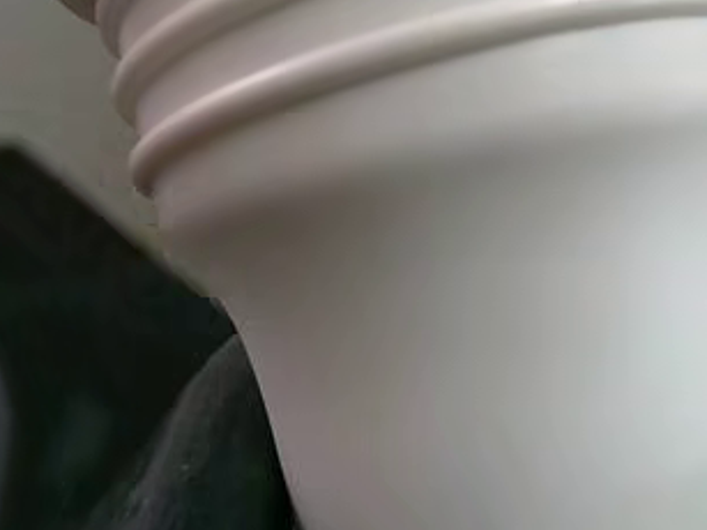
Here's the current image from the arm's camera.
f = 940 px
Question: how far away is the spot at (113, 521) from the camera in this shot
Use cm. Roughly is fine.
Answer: 7 centimetres

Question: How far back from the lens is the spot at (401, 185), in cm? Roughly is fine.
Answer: 5 centimetres

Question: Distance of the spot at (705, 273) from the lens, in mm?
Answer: 61 millimetres

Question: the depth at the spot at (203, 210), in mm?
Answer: 62 millimetres

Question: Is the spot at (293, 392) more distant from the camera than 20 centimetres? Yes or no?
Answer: No

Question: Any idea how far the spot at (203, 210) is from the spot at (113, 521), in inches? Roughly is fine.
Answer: 1 inch

